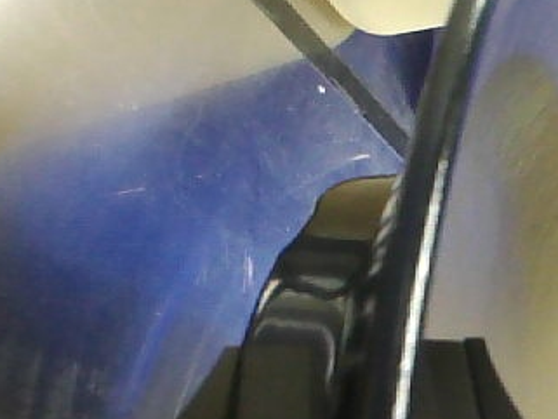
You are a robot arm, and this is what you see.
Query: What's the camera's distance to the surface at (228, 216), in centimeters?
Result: about 30.3 centimeters
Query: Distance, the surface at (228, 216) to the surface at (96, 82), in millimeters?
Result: about 71 millimeters
